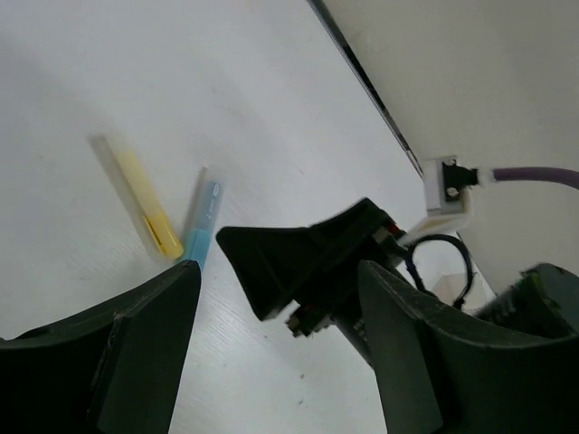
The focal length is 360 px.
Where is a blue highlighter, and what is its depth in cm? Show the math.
Position in the image: (205, 212)
Opposite edges: (193, 215), (214, 221)
Span in the image = √((214 − 193)² + (221 − 215)²) = 22 px
Real span ≈ 2.2 cm
Depth = focal length × real span ÷ span in the image = 360 × 2.2 ÷ 22 = 36.0 cm
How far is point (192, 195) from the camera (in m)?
0.348
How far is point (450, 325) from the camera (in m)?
0.072
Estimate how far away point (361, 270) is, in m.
0.138
